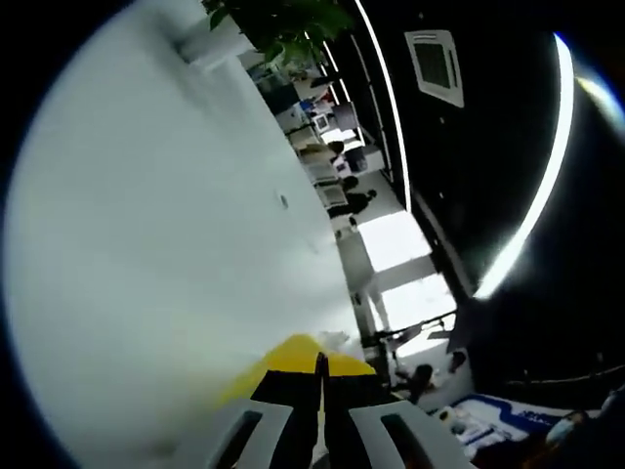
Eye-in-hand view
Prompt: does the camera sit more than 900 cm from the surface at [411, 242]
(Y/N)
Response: N

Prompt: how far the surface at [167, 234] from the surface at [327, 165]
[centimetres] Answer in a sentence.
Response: Going straight from the surface at [167, 234] to the surface at [327, 165] covers 260.6 cm.

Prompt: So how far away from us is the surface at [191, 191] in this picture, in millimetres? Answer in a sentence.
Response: The surface at [191, 191] is at a depth of 205 mm.

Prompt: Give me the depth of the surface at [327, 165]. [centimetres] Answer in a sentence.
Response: From the viewpoint of this photo, the surface at [327, 165] is 249.8 cm away.

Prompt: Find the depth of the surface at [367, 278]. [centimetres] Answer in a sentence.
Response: Along the camera's viewing axis, the surface at [367, 278] is 179.5 cm out.

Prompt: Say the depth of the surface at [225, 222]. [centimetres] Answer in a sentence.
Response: The camera sees the surface at [225, 222] at a depth of 26.1 cm.

